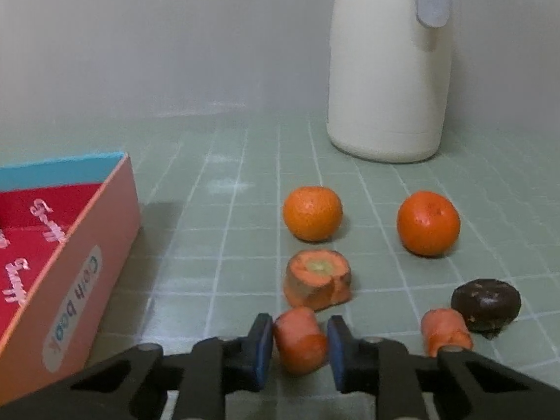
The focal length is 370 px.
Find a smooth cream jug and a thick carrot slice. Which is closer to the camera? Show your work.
Smooth cream jug: pixel (386, 50), depth: about 28.5 cm
Thick carrot slice: pixel (319, 278), depth: about 17.2 cm
Comparison: 17.2 < 28.5
Closer: thick carrot slice
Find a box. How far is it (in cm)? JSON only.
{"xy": [80, 276], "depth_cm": 14.7}
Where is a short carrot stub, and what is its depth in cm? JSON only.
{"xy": [300, 346], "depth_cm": 14.1}
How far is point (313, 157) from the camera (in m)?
0.36
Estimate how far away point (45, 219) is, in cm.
23.1
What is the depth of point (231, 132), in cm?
42.6
